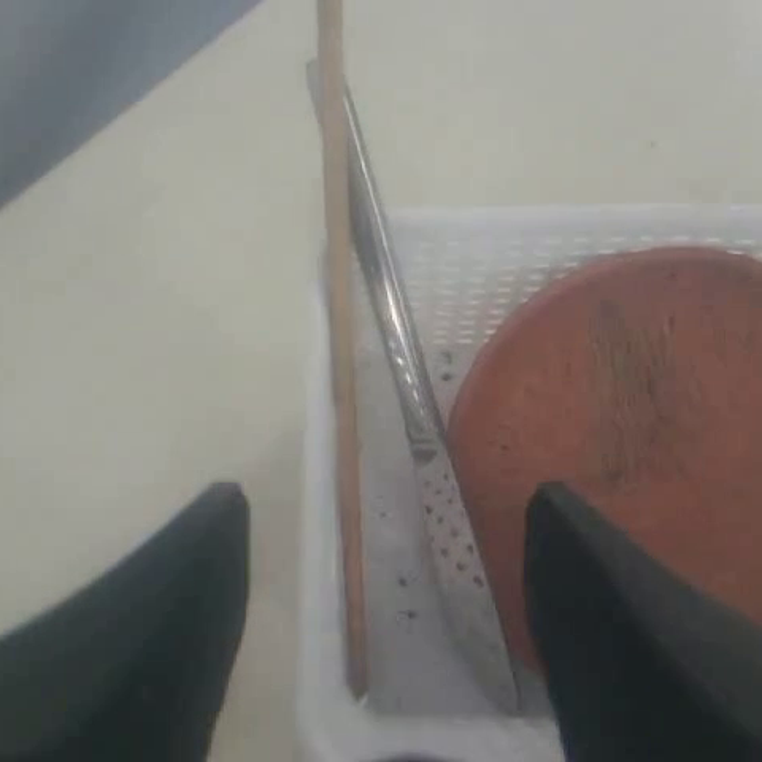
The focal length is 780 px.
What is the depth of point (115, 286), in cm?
31.1
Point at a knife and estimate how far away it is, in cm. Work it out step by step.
Location: (405, 383)
Edges: (349, 180), (497, 704)
Apparent span = sqrt((497 - 349)^2 + (704 - 180)^2) = 544 px
True span ≈ 17.4 cm
Distance from the camera = focal length * true span / apparent span = 780 * 17.4 / 544 = 24.9 cm
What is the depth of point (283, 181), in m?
0.333
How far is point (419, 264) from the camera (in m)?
0.233
